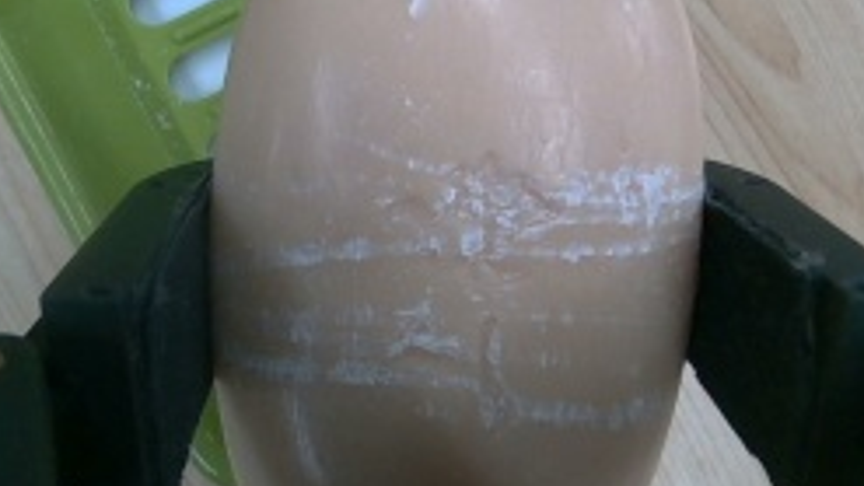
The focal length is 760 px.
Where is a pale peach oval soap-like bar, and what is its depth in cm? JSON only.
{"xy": [459, 183], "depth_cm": 7.7}
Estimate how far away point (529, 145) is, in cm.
7.7
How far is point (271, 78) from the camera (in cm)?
8.1
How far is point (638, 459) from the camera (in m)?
0.087
